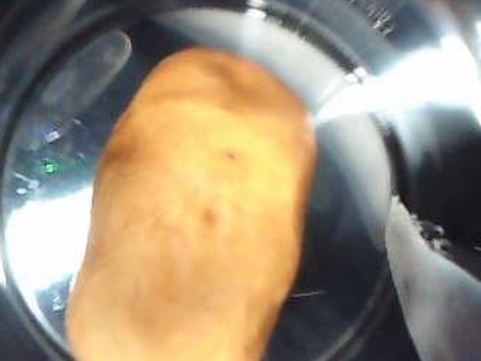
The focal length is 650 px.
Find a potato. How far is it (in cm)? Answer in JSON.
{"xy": [205, 171], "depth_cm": 15.4}
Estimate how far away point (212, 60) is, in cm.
16.9
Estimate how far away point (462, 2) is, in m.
0.183
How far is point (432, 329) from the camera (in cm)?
11.6
